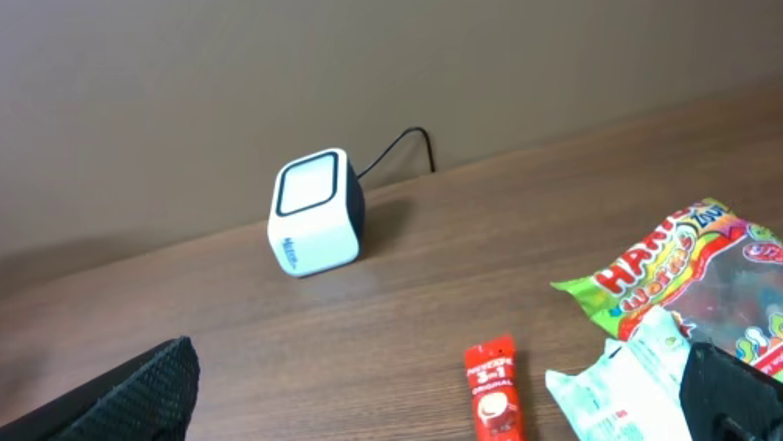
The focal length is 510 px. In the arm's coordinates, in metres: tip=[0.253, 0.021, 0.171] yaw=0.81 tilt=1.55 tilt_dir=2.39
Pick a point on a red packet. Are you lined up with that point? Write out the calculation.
Red packet: pixel (491, 370)
Where the gripper would land if it went straight down: below the image
Gap right in the image ≈ -0.026 m
Gap up in the image ≈ 0.160 m
Image right, in the arm's axes = (cos(yaw), sin(yaw)) = (cos(0.81), sin(0.81)) = (0.689, 0.724)
Image up, in the arm's axes = (-sin(yaw), cos(yaw)) = (-0.724, 0.689)
Move = gap right * image right + gap up * image up = -0.026 * (0.689, 0.724) + 0.160 * (-0.724, 0.689) = (-0.134, 0.091) m
Target = tip + move = (0.253, 0.021) + (-0.134, 0.091) = (0.119, 0.112) m
Length of the move = sqrt((-0.134)^2 + 0.091^2) = 0.162 m
Lined up (within 0.02 m)? 0.162 >= 0.02, so no
